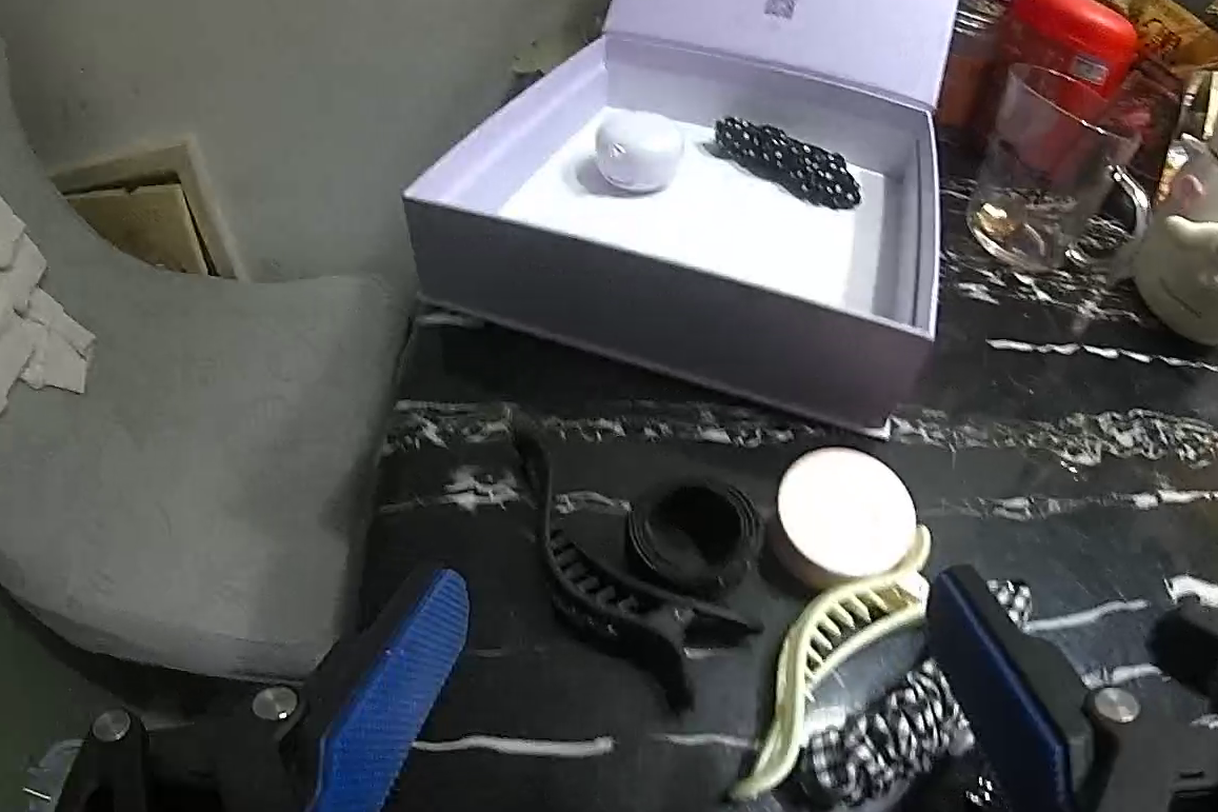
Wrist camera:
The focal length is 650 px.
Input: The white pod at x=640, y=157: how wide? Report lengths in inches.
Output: ~1.9 in
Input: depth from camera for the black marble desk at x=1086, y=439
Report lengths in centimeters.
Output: ~28.2 cm
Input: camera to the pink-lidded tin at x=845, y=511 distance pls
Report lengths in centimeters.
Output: ~21.8 cm
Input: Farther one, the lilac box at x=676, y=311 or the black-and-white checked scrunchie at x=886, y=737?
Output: the lilac box
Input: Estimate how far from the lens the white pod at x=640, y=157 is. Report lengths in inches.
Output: ~13.2 in
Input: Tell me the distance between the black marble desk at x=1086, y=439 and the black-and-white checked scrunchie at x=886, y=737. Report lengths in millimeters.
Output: ~201 mm
